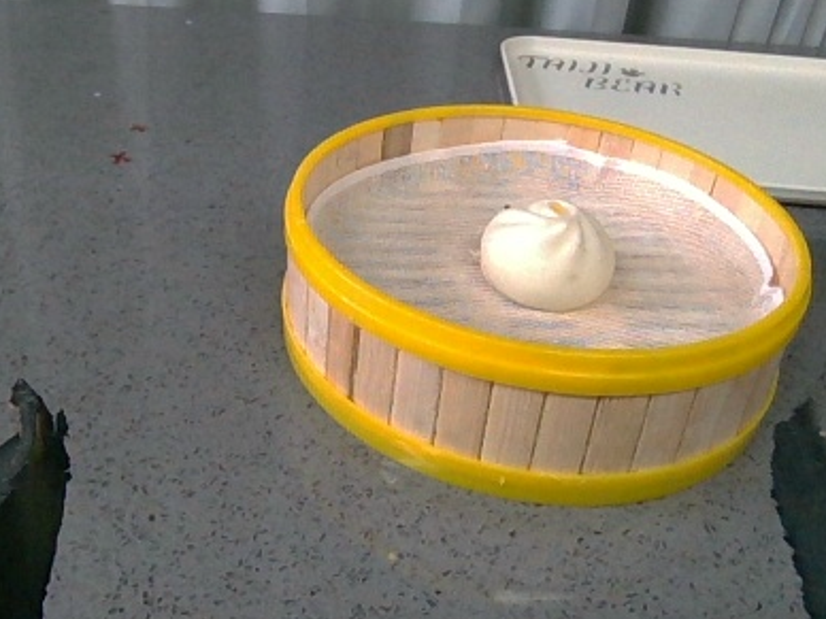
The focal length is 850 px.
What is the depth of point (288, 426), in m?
0.329
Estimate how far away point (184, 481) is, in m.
0.302
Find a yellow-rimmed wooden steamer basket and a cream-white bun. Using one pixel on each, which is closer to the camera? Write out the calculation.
Yellow-rimmed wooden steamer basket: at (507, 426), depth ≈ 28.5 cm
Cream-white bun: at (550, 254), depth ≈ 34.6 cm
Comparison: 28.5 < 34.6
Answer: yellow-rimmed wooden steamer basket
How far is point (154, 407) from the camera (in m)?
0.335
